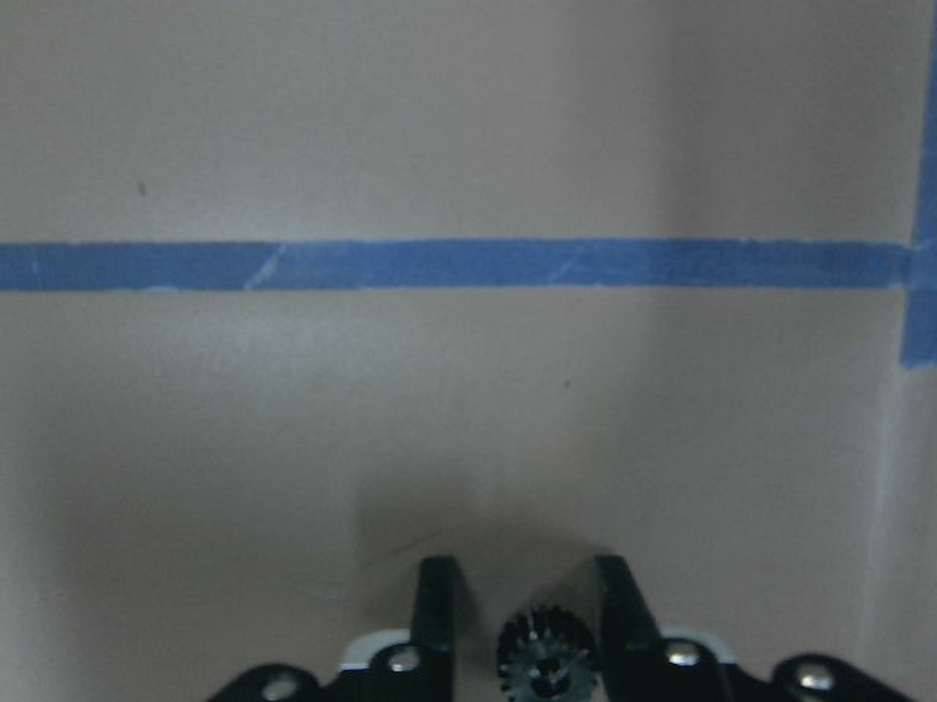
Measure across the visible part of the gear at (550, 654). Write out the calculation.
Real size: about 2.1 cm
Opposite edges: (498, 654), (595, 654)
Size in pixels = 595 - 498 = 97 px
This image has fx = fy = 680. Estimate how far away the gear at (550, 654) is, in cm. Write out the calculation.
Depth = focal length * real size / size in pixels = 680 * 2.1 / 97 = 14.7 cm
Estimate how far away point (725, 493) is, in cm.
15.1
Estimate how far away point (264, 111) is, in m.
0.136
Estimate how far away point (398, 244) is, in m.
0.141
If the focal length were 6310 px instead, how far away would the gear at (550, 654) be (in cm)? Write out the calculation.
Depth = focal length * real size / size in pixels = 6310 * 2.1 / 97 = 136.6 cm
